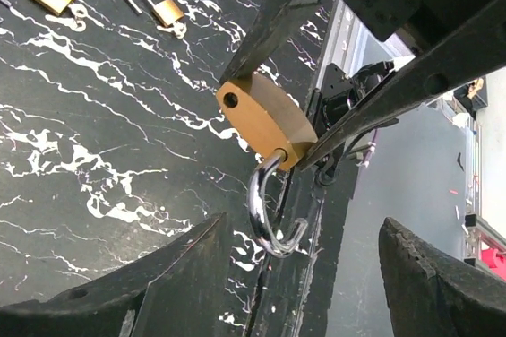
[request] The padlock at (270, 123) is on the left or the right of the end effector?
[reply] Left!
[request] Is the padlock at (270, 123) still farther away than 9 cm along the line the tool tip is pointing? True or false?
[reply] False
